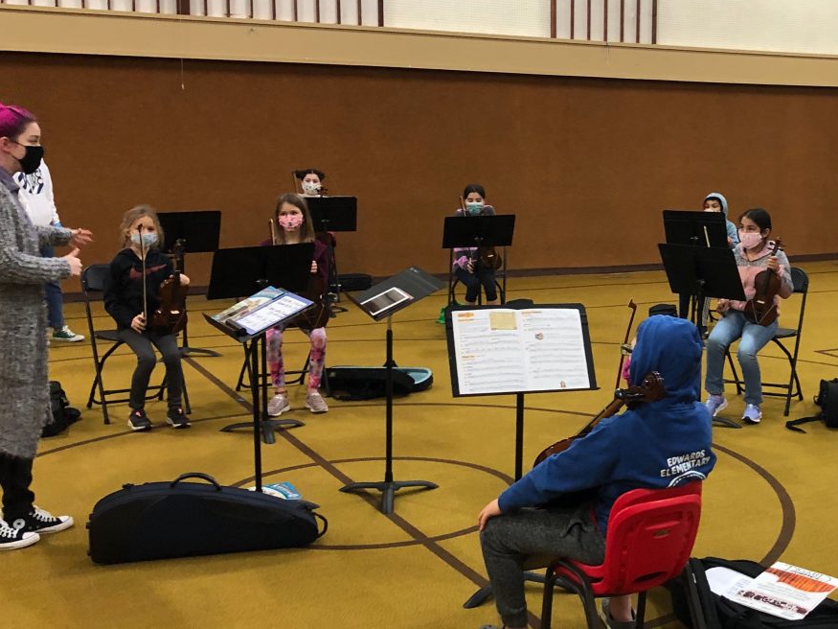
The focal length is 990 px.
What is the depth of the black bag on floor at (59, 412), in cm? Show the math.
Edges: (56, 380), (48, 437)
Actual span: about 36.9 cm
Apparent span = sqrt((56 - 48)^2 + (437 - 380)^2) = 58 px
Distance = focal length * actual span / apparent span = 990 * 36.9 / 58 = 629.8 cm
